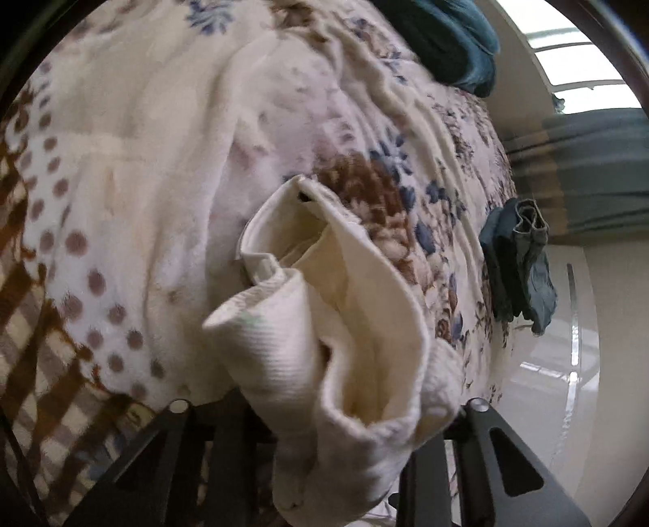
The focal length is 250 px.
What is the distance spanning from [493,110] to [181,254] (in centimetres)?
176.5

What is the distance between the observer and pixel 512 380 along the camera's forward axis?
2.425ft

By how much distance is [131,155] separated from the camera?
102mm

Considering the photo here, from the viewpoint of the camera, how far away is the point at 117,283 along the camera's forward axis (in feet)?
0.316

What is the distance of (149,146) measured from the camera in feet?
0.360

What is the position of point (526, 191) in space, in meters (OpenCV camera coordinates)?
(1.291, -0.539, 1.129)

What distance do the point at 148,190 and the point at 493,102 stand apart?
5.796 ft

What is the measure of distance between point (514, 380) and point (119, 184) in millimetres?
1206

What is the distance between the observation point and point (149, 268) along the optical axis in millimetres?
110

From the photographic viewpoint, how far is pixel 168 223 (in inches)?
4.60

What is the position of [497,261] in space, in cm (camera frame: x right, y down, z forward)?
(41.1, -3.4, 48.8)

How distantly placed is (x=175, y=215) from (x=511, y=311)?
72.5 centimetres

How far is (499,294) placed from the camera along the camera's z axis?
52.5 cm

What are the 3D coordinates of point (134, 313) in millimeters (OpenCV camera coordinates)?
(-100, 20, 102)

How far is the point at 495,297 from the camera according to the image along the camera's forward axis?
538mm

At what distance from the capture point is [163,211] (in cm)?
11.6
